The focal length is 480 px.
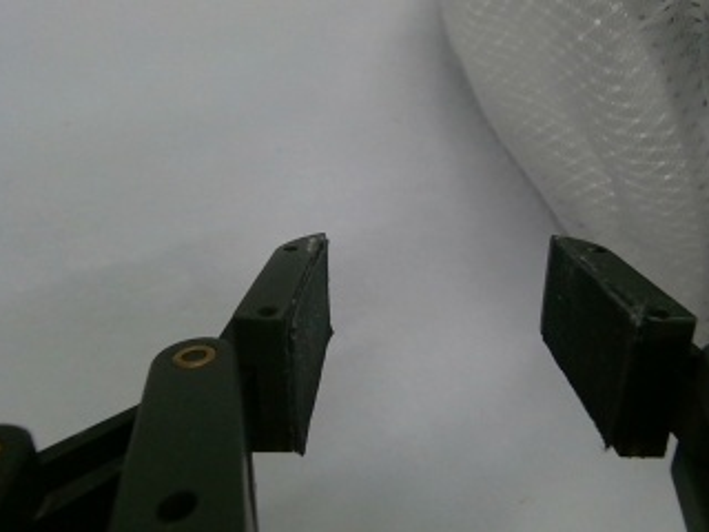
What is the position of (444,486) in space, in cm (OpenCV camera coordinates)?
(2.8, 6.8, 14.7)

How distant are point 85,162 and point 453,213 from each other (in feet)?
0.435

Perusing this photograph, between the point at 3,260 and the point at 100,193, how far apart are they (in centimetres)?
3.3

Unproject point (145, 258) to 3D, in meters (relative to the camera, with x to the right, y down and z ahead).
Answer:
(-0.064, -0.002, 0.154)

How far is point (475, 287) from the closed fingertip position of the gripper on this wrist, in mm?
75

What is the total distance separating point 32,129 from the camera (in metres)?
0.163

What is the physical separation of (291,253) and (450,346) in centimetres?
8.8

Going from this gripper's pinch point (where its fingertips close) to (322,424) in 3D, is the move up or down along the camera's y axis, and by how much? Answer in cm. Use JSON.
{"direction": "down", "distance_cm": 4.0}

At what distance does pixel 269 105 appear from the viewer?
194 millimetres

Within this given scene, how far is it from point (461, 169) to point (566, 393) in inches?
3.99

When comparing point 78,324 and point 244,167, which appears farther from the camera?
point 244,167

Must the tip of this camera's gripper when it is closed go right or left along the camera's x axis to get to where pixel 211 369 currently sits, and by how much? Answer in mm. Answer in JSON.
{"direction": "left", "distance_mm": 38}

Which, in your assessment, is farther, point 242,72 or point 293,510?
point 242,72

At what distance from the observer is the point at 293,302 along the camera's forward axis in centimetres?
8.1

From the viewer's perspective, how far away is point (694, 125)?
0.144m

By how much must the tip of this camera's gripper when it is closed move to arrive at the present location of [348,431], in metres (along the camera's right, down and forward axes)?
(-0.020, 0.043, 0.035)

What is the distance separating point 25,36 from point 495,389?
207 millimetres

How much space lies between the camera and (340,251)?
17.4 centimetres

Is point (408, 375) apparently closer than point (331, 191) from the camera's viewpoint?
Yes

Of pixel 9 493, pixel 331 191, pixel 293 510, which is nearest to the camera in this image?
pixel 9 493

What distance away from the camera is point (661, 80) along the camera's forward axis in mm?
143

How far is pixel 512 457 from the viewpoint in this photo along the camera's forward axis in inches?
6.15

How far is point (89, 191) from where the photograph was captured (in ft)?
0.520

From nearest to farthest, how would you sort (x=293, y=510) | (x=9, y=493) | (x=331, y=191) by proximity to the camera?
(x=9, y=493) → (x=293, y=510) → (x=331, y=191)

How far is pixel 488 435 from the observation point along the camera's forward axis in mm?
157

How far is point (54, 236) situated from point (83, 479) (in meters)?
0.106

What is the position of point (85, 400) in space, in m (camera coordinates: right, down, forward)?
(-0.071, 0.036, 0.133)
